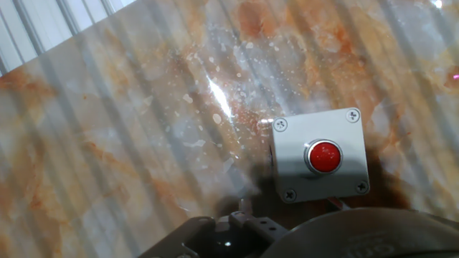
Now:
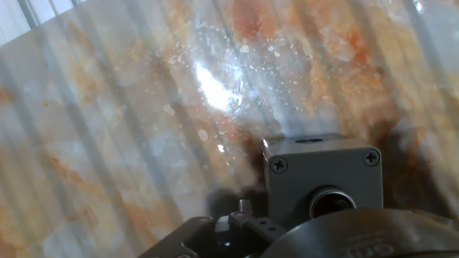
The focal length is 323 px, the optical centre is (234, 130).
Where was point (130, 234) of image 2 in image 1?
[158, 206]
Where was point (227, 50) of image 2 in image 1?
[235, 47]
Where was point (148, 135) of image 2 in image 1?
[171, 120]
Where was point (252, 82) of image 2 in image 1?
[257, 73]
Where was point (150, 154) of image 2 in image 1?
[173, 136]
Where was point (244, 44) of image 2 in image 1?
[249, 41]
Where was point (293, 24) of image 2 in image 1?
[289, 23]
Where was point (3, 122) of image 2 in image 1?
[48, 113]
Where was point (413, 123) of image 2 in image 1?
[393, 101]
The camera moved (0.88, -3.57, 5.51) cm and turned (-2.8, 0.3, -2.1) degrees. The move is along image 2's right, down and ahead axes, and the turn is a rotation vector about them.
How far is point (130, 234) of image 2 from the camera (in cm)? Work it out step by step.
Match in image 1: (158, 206)
Lens distortion: small
Corrected for the turn = (158, 206) rotated by (2.8, -0.3, 2.1) degrees = (155, 187)
Parallax in y = 187 - 234 = -47 px
Pixels from centre = 187 - 130 = 57 px
Depth = (focal length * move down - pixels from centre * move ahead) / parallax = (323 * (-3.57) - 57 * 5.51) / (-47) = (-1153.11 - 314.07) / (-47) = -1467.18 / (-47) = 31.2 cm
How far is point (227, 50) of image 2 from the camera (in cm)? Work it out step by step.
Match in image 1: (235, 47)
Lens distortion: small
Corrected for the turn = (235, 47) rotated by (2.8, -0.3, 2.1) degrees = (237, 30)
Parallax in y = 30 - 50 = -20 px
Pixels from centre = 30 - 130 = -100 px
Depth = (focal length * move down - pixels from centre * move ahead) / parallax = (323 * (-3.57) - (-100) * 5.51) / (-20) = (-1153.11 - (-551)) / (-20) = -602.11 / (-20) = 30.1 cm
